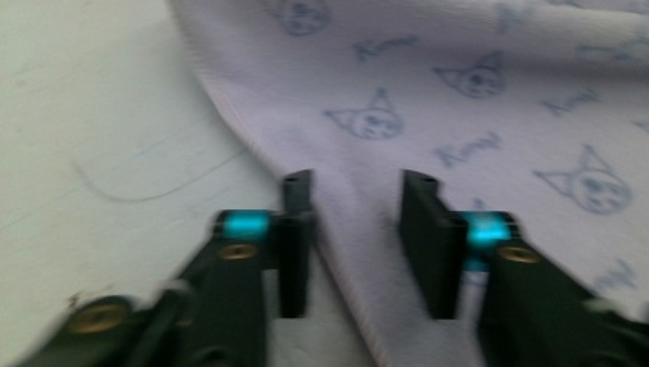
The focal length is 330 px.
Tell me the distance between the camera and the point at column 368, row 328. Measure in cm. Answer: ~8.3 cm
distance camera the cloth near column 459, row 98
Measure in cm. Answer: ~13.2 cm
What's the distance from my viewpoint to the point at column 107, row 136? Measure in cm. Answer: ~13.3 cm
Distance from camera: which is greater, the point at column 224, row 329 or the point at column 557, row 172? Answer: The point at column 557, row 172
